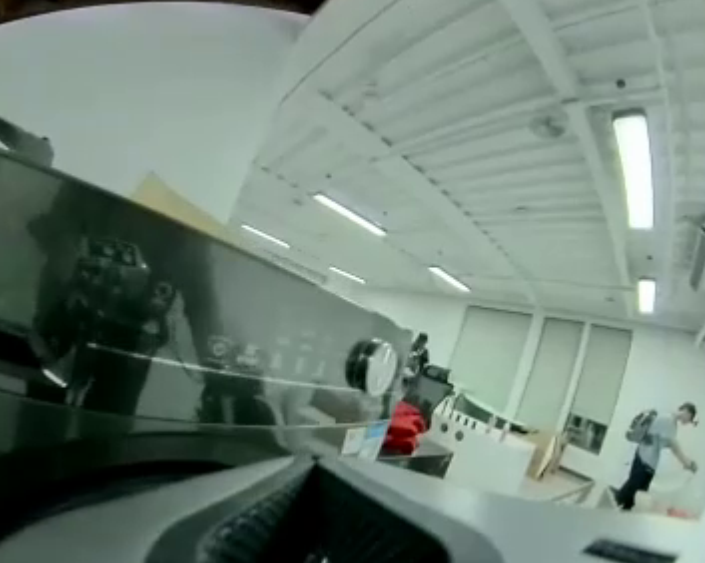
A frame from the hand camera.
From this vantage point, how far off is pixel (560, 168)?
It's 213.6 centimetres away.
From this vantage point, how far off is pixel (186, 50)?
It's 116.2 centimetres away.
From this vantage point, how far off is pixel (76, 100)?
It's 87.5 centimetres away.
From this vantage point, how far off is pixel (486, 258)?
It's 413.1 centimetres away.
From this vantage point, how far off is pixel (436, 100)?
It's 202.0 centimetres away.
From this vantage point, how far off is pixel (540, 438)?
It's 319.6 centimetres away.
